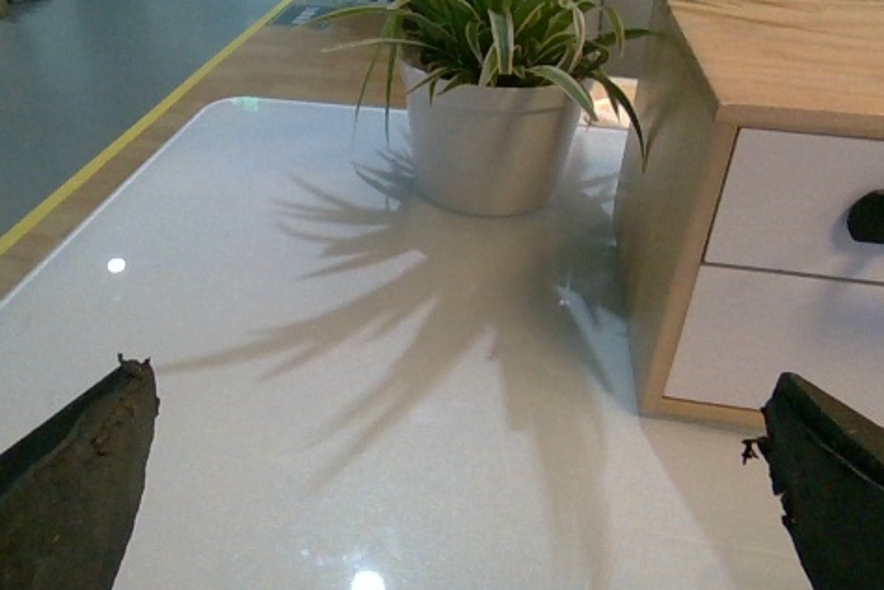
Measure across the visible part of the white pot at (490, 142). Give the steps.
Actual size ~ 13.9 cm
Edge pixels: (409, 130), (564, 161)
Size in pixels = sqrt((564 - 409)**2 + (161 - 130)**2) = 158 px
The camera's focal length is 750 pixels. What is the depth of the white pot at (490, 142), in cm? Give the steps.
Depth = focal length * actual size / size in pixels = 750 * 13.9 / 158 = 66.0 cm
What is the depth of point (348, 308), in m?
0.562
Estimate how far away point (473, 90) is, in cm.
58.7
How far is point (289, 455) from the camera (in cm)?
43.7
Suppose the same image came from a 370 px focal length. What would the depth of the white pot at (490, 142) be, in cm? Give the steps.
Depth = focal length * actual size / size in pixels = 370 * 13.9 / 158 = 32.6 cm
